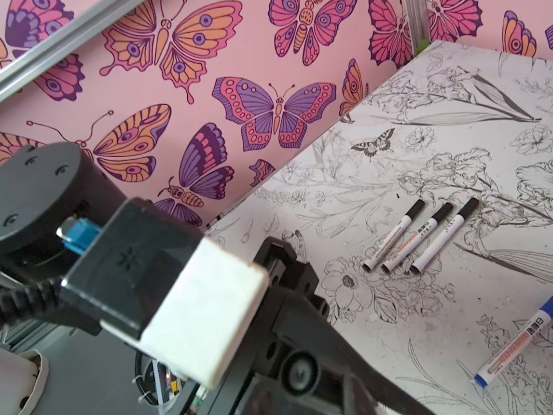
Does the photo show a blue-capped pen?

Yes.

